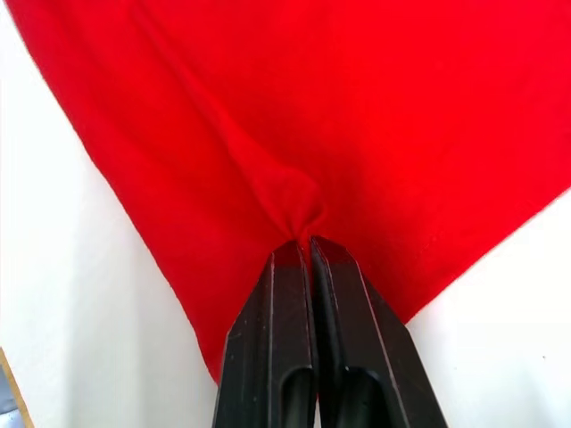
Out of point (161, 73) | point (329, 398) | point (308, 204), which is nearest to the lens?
point (329, 398)

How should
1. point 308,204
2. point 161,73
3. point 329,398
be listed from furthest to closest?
point 161,73
point 308,204
point 329,398

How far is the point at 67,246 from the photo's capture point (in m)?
0.124

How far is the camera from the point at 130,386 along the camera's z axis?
10.4 cm

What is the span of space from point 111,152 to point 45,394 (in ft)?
0.268

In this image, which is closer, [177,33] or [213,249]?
[213,249]

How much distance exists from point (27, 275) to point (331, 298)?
120 millimetres

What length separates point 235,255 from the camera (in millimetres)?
100

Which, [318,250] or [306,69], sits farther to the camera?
[306,69]

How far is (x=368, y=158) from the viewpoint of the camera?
105mm

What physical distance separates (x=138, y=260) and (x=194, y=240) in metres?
0.024

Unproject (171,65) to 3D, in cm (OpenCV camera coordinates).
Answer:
(-4.3, -5.7, 13.4)

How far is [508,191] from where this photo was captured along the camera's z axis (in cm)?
9.9

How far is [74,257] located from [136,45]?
0.088 metres

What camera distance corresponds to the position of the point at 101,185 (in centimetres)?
12.5

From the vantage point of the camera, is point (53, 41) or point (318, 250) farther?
point (53, 41)

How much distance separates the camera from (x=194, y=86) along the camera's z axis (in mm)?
126

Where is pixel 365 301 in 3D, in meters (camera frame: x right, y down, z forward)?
(0.015, 0.016, 0.066)

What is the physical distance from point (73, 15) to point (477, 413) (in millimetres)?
212

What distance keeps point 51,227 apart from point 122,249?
0.121 ft

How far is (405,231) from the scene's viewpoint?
0.096 metres

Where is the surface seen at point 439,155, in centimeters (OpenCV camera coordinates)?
(4.6, -1.8, 10.4)

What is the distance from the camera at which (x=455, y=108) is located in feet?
0.361
